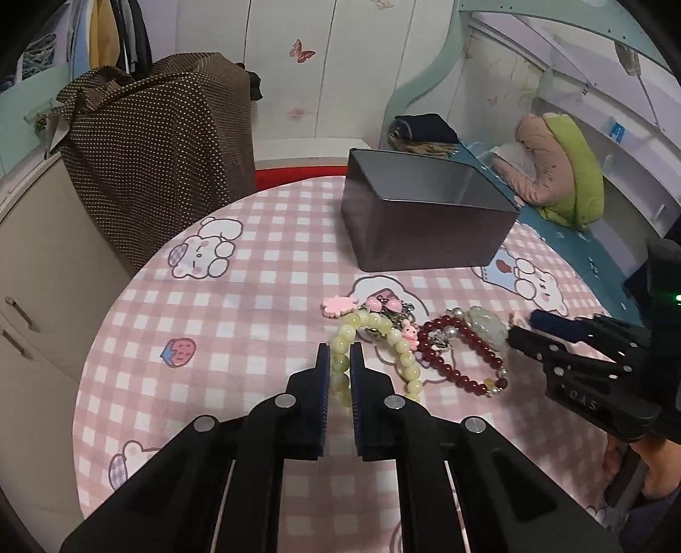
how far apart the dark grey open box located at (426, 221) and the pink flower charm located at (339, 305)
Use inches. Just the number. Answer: 3.4
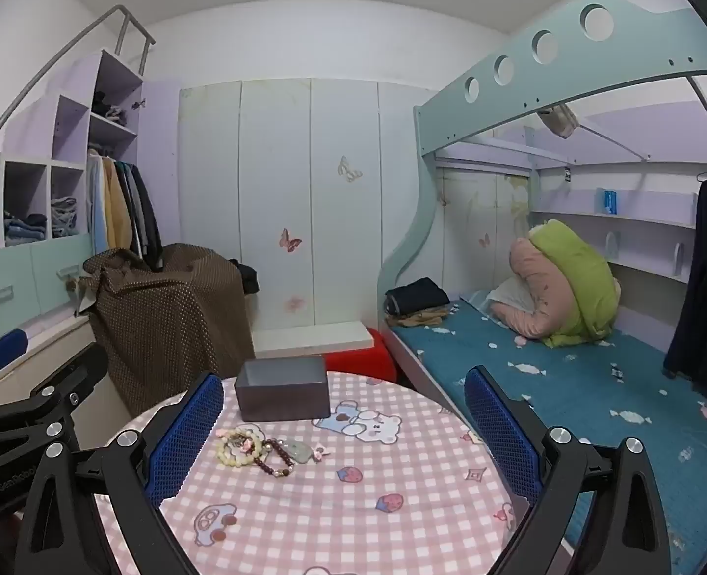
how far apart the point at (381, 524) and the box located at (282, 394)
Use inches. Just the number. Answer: 9.5
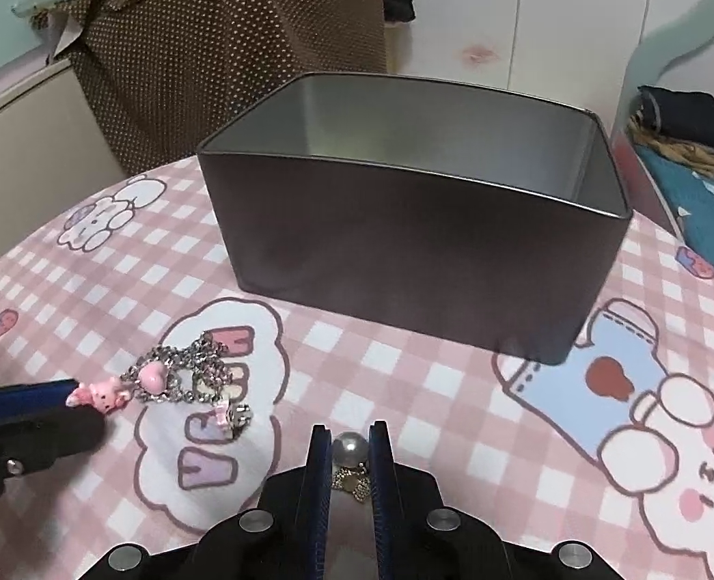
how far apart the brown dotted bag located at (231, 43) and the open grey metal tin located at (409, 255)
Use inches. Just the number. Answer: 23.9
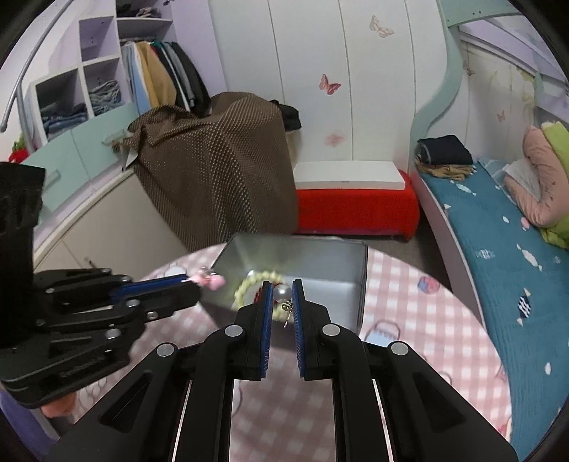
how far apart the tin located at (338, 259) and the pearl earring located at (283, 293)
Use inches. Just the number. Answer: 4.5
